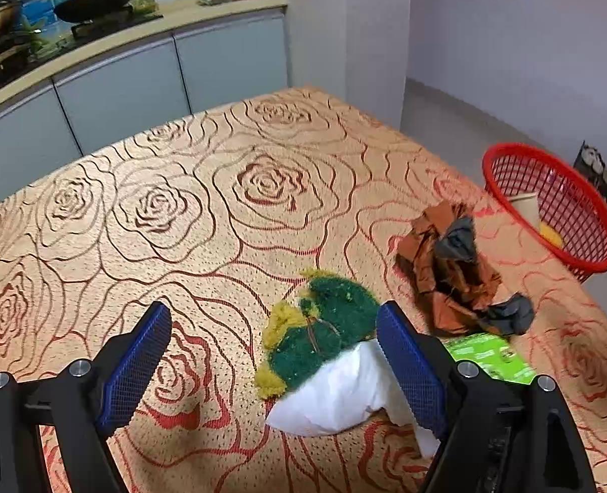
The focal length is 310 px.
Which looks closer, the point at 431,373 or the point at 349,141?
the point at 431,373

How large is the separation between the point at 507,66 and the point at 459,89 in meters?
0.44

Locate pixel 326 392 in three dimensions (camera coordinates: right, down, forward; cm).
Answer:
(1.2, 6.8, 13.4)

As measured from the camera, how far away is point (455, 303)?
0.15 metres

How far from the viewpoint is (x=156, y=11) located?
0.89 m

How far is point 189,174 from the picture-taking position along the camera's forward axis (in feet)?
0.88

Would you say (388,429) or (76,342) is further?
(76,342)

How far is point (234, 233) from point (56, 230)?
0.598 feet

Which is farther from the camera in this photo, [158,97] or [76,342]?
[158,97]

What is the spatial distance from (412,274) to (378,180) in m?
0.10

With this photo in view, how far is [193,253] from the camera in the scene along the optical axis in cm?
20.8

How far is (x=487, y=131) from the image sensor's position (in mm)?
1689

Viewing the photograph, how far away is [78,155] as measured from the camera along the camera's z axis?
69.3 cm

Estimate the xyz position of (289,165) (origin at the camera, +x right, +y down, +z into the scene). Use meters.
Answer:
(-0.012, -0.073, 0.274)

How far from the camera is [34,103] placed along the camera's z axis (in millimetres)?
512

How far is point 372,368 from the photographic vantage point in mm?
131

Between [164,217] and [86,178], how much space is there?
14.6 cm

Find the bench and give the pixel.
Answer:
(71,255)
